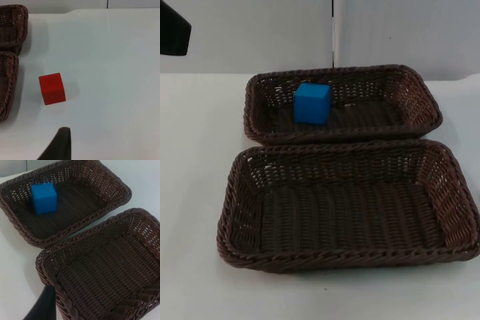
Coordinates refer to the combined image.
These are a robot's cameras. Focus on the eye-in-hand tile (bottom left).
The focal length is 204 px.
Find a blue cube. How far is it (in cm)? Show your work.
Location: (44, 198)
Opposite edges: (32, 200), (57, 196)
Apparent size = √((57 - 32)² + (200 - 196)²) = 25 px
Physical size ≈ 5.7 cm
Distance = focal length · physical size / apparent size = 204 · 5.7 / 25 = 46.5 cm
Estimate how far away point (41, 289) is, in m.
0.42
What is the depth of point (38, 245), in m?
0.40
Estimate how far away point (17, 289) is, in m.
0.42
